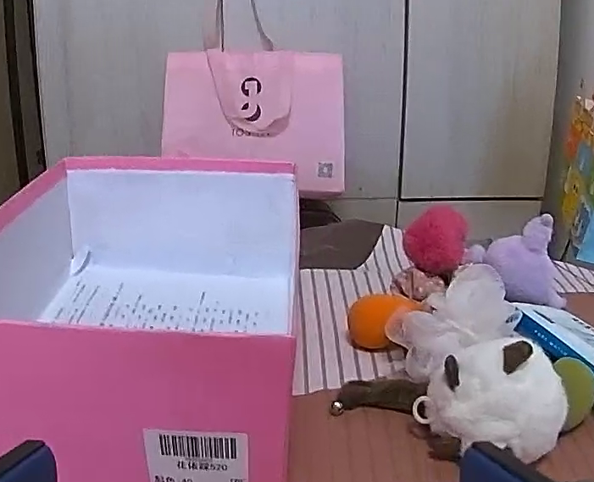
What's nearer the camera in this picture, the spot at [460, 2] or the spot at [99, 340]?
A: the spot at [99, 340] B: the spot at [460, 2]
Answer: A
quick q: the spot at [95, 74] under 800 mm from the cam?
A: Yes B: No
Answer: B
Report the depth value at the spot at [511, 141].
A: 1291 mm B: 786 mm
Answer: A
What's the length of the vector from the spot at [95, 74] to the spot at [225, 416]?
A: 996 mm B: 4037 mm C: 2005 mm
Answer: A
